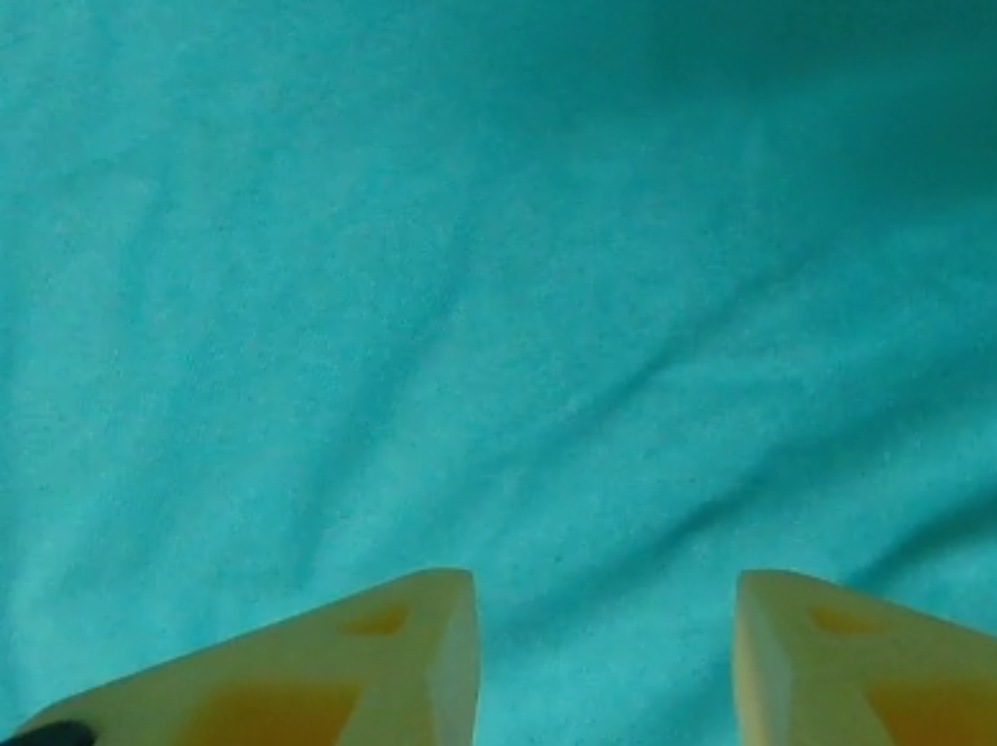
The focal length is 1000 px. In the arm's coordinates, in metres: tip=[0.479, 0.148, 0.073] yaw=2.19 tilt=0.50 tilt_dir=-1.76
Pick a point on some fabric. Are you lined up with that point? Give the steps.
Fabric: pixel (617, 116)
Going straight down, the gripper lands at: (738, 448)
Error right in the picture ≈ -0.018 m
Error up in the picture ≈ 0.047 m
Picture right, in the arm's axes = (cos(yaw), sin(yaw)) = (cos(2.19), sin(2.19)) = (-0.580, 0.814)
Picture up, in the arm's axes = (-sin(yaw), cos(yaw)) = (-0.814, -0.580)
Move = error right × picture right + error up × picture up = -0.018 × (-0.580, 0.814) + 0.047 × (-0.814, -0.580) = (-0.028, -0.042) m
Goal = tip + move = (0.479, 0.148) + (-0.028, -0.042) = (0.451, 0.106) m
Length of the move = √((-0.028)² + (-0.042)²) = 0.050 m
Lined up (within 0.02 m)? 0.050 ≥ 0.02, so no
